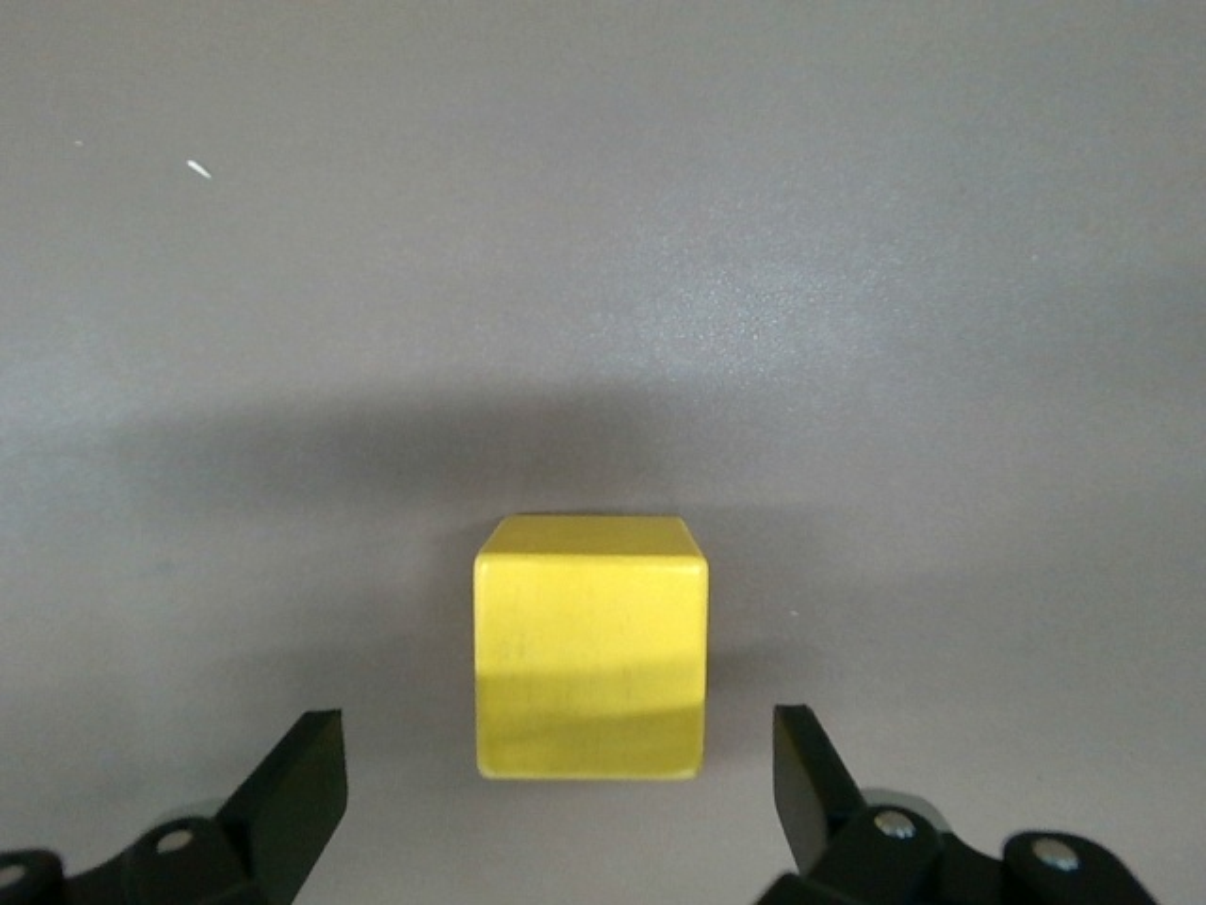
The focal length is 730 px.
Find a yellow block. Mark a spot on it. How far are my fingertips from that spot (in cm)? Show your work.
Where the fingertips would meet: pixel (559, 721), depth ≈ 16.4 cm
Yellow block: pixel (588, 602), depth ≈ 15.7 cm
Ahead = object depth - fingertip depth = 15.7 - 16.4 = -0.7 cm
Right of the fingertips ≈ 0.7 cm
Down from the fingertips ≈ -2.8 cm
Distance = sqrt(ahead^2 + right^2 + down^2) = sqrt((-0.7)^2 + 0.7^2 + (-2.8)^2) = 3.0 cm
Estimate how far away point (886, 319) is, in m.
0.19
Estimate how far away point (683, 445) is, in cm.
19.7
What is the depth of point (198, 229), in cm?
19.1
